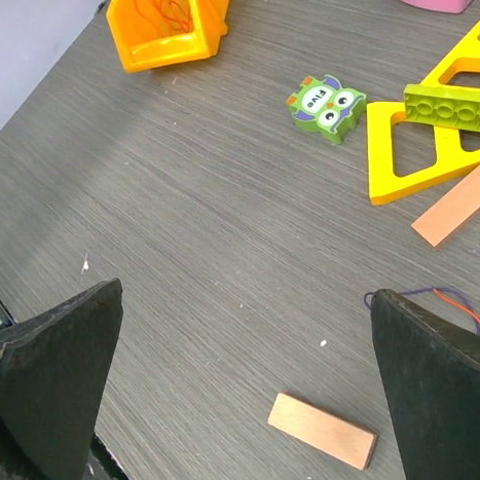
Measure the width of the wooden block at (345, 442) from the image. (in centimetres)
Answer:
2.6 centimetres.
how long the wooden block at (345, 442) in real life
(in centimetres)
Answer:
7.5 centimetres.
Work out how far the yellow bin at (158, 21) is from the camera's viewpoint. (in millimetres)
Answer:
563 millimetres.
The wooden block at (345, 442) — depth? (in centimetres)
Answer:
30.5 centimetres.
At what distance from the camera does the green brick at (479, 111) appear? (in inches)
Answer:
13.0 inches.
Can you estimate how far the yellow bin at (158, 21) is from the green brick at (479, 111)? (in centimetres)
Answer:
41.5 centimetres.
